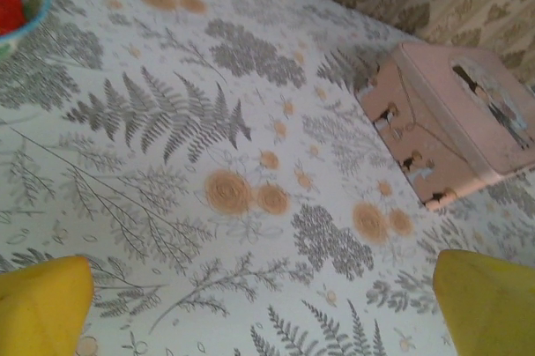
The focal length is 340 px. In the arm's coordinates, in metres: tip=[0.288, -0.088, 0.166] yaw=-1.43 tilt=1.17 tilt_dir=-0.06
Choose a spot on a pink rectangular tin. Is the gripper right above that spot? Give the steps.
Pink rectangular tin: pixel (451, 114)
Going straight down, the gripper lands at: (151, 349)
Offset right in the image ≈ 0.244 m
Offset up in the image ≈ 0.208 m
Image right, in the arm's axes = (cos(yaw), sin(yaw)) = (cos(-1.43), sin(-1.43)) = (0.140, -0.990)
Image up, in the arm's axes = (-sin(yaw), cos(yaw)) = (0.990, 0.140)
Move = offset right × image right + offset up × image up = 0.244 × (0.140, -0.990) + 0.208 × (0.990, 0.140) = (0.240, -0.212) m
Goal = tip + move = (0.288, -0.088) + (0.240, -0.212) = (0.528, -0.300) m
Distance to move = √(0.240² + (-0.212)²) = 0.320 m
Lined up (within 0.02 m)? 0.320 ≥ 0.02, so no
